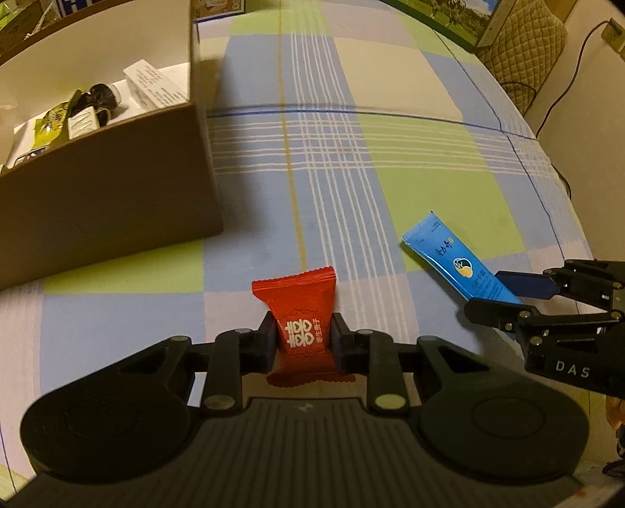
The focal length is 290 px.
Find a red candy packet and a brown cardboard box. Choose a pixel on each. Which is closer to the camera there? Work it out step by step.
Red candy packet: pixel (300, 302), depth ≈ 14.9 cm
Brown cardboard box: pixel (133, 186), depth ≈ 12.7 cm
Depths: 12.7 < 14.9
Closer to the camera: brown cardboard box
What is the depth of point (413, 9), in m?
0.411
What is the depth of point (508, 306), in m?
0.147
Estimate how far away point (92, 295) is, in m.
0.172
